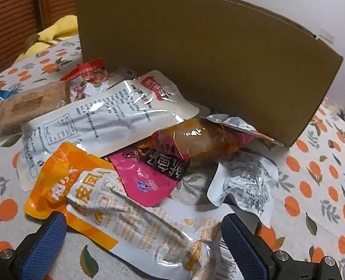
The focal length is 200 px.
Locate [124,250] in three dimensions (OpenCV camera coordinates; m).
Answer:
(-0.028, 0.069, 0.105)

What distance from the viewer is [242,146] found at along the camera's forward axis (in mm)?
151

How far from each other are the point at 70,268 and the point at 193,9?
0.226m

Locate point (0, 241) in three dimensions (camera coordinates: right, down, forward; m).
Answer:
(-0.125, 0.074, 0.087)

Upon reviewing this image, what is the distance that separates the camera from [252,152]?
0.171 metres

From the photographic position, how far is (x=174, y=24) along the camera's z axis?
169 mm

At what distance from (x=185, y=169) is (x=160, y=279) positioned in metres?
0.081

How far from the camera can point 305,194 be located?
16.0cm

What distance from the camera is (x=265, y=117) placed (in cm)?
19.3

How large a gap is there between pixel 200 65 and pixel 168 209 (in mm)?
142

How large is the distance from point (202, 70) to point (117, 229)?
0.166m

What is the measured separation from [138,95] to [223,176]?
10.6 centimetres

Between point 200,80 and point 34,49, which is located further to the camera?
point 34,49

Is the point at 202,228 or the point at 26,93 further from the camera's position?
the point at 26,93

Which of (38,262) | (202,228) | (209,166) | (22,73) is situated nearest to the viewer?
(38,262)

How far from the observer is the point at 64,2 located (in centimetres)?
62.5

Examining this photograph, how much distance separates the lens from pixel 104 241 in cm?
10.6

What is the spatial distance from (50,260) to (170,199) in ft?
0.302

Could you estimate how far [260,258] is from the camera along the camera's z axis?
0.067 m

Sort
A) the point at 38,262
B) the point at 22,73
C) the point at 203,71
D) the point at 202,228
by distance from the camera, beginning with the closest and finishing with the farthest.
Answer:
the point at 38,262, the point at 202,228, the point at 203,71, the point at 22,73

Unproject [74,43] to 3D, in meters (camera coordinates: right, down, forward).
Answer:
(-0.199, -0.213, 0.344)

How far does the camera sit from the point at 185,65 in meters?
0.198
